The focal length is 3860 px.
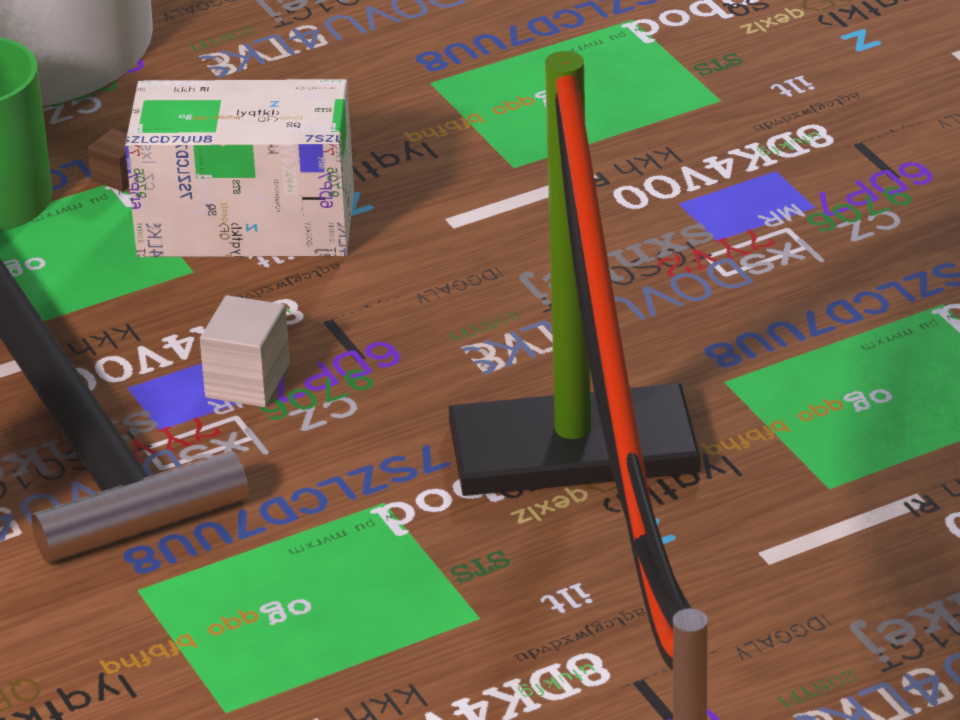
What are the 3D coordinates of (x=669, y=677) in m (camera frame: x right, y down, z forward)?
(0.093, 0.156, 1.892)

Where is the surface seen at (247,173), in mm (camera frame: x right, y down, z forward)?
(-130, -104, 2156)

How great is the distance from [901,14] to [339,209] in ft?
1.368

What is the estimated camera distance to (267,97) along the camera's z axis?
85.84 inches

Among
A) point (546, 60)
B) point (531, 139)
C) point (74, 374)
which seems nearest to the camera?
point (546, 60)

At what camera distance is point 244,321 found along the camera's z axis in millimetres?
2071

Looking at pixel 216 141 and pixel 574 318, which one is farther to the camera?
pixel 216 141

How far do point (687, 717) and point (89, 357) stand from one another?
597 millimetres

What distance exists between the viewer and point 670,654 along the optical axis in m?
1.643

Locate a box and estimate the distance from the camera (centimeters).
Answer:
[240,168], 215.4 centimeters

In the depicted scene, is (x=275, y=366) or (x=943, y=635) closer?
(x=943, y=635)

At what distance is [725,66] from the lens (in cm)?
233.4

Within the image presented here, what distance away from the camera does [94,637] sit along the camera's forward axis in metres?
1.931

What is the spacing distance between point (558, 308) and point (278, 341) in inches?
7.23

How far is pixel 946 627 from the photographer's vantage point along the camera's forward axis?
1916mm

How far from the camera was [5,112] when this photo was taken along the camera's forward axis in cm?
217.6

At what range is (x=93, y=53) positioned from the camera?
2320 mm

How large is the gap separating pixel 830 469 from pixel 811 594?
0.102m
